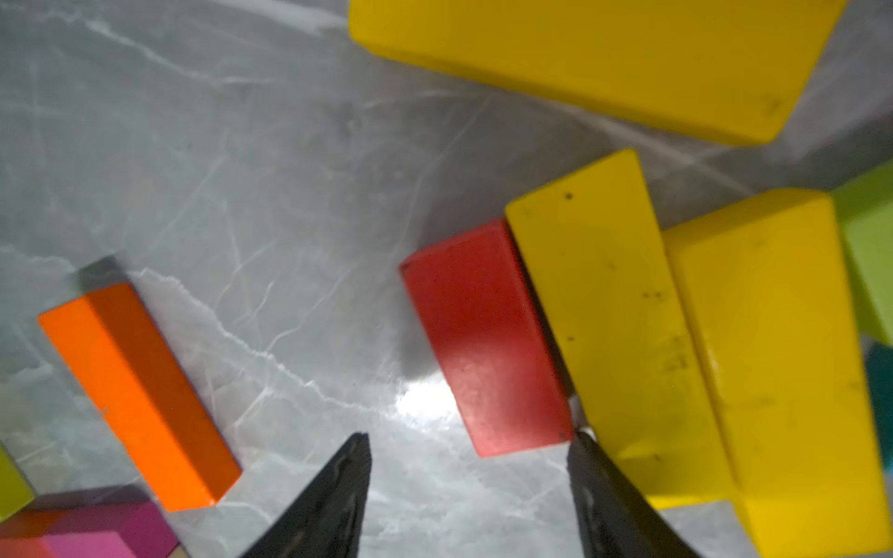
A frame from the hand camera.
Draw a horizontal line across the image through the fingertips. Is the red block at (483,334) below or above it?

above

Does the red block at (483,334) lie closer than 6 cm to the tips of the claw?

yep

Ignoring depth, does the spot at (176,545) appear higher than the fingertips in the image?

nope

